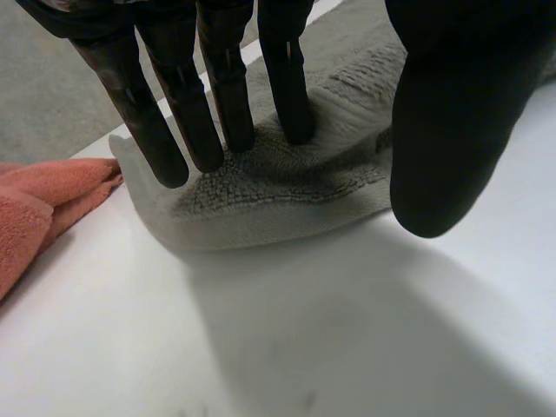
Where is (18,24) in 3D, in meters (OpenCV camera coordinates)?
(-0.372, -0.268, 0.485)

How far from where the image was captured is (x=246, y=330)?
149mm

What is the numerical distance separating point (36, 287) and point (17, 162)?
420 millimetres

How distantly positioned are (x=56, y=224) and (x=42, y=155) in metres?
0.351

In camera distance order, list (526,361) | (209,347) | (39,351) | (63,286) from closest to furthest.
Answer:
1. (526,361)
2. (209,347)
3. (39,351)
4. (63,286)

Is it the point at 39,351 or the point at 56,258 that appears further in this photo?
the point at 56,258

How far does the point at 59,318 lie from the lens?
0.688ft

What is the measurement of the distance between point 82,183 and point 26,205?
0.229 feet

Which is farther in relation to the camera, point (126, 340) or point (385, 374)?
point (126, 340)

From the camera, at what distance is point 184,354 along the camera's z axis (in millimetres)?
153

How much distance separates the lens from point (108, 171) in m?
0.320

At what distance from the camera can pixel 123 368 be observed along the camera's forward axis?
160 mm

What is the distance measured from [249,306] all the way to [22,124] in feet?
1.882

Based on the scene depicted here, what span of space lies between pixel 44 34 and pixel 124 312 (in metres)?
0.519

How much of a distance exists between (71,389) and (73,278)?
93 millimetres

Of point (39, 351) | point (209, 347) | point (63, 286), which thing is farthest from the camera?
point (63, 286)

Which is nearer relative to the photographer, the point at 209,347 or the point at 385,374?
the point at 385,374

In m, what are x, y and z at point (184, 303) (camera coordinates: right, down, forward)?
(-0.048, 0.047, 0.174)

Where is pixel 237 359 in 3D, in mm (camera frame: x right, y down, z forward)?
(-17, 62, 143)

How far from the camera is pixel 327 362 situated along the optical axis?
0.428ft

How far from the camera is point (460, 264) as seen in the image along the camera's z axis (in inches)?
5.41

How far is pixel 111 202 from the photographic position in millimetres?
306

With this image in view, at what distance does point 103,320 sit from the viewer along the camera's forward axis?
0.190 meters
